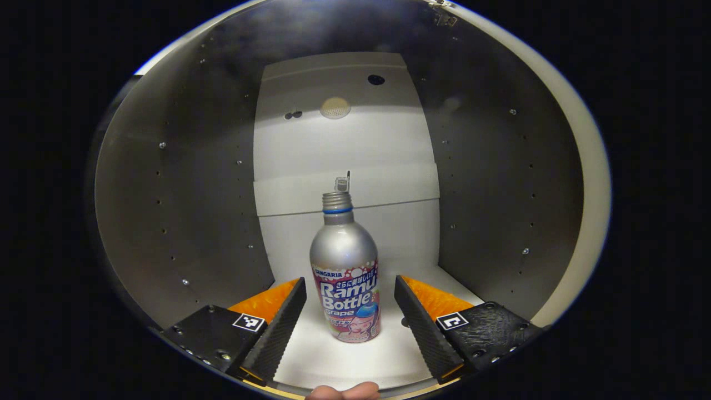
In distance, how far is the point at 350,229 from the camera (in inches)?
5.57

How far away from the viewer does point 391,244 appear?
31.2 cm

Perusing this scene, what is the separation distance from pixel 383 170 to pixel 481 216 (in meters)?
0.183

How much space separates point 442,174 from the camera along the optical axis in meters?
0.283

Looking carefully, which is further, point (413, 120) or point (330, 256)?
point (413, 120)

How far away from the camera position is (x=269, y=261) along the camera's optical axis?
308 mm

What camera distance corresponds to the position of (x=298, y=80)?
0.957 feet

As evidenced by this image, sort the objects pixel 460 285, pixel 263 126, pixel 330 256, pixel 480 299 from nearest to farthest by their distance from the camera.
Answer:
pixel 330 256, pixel 480 299, pixel 460 285, pixel 263 126

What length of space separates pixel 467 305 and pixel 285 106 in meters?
0.422

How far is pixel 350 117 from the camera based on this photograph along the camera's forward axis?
30.1cm

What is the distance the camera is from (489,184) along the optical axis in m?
0.167

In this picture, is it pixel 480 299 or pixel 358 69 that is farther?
pixel 358 69

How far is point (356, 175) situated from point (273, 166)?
0.154m

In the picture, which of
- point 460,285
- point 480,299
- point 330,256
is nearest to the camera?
point 330,256

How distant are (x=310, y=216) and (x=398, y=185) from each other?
0.167 meters

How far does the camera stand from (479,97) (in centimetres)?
13.6

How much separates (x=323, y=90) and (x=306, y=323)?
46.8cm

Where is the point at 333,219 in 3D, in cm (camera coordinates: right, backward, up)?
(-1.7, -14.2, -1.5)

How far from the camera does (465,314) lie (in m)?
0.062

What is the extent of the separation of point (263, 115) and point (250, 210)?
22.0 centimetres

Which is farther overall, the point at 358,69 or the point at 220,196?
the point at 358,69

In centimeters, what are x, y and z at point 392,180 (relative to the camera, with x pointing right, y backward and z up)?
(6.8, -30.5, 4.3)

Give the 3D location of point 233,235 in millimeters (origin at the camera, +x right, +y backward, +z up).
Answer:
(-180, -215, -57)
